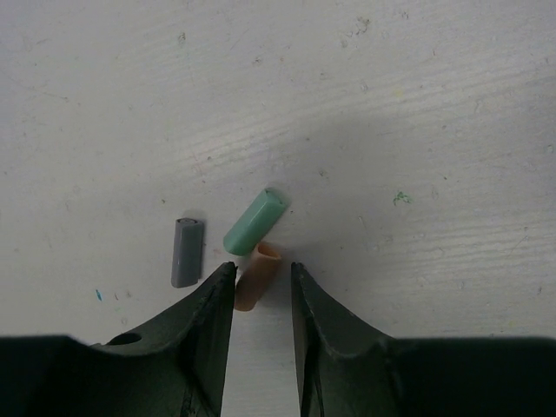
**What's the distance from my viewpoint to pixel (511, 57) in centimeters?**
11.9 centimeters.

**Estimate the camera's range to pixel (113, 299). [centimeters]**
17.6 centimeters.

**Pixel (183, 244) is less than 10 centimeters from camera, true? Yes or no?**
No.

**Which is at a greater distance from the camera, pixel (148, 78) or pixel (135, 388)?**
Pixel (148, 78).

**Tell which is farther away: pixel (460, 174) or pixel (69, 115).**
Pixel (69, 115).

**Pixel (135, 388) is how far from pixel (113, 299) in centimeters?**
14.5 centimeters.

